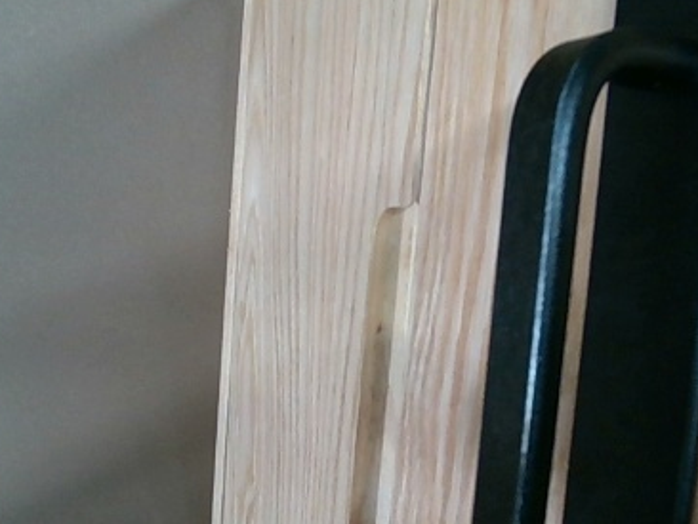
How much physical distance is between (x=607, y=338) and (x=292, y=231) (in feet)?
0.530

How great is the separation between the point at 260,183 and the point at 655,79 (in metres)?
0.208

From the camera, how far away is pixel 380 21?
9.13 inches

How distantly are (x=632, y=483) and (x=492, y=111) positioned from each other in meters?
0.093

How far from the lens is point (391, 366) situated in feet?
0.726

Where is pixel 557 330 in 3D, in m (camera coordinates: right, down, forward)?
(0.034, 0.011, 0.119)

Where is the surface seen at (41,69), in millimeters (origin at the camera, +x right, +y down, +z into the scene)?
(-127, -79, 311)

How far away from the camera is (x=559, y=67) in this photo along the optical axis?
0.120 m

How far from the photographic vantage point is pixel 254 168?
1.064 feet

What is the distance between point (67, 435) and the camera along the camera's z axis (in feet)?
1.087

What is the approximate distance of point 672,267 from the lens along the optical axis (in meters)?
0.134

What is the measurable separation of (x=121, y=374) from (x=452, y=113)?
0.214 meters

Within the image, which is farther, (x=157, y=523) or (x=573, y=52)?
(x=157, y=523)

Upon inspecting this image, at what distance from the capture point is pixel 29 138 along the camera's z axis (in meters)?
0.312

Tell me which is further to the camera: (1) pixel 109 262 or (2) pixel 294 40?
(1) pixel 109 262

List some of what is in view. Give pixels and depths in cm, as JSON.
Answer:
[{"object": "cut-out grip", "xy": [378, 410], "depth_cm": 22.7}, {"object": "handle", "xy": [513, 427], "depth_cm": 12.1}]

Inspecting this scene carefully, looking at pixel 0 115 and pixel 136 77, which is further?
pixel 136 77

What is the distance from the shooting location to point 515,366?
12.2cm
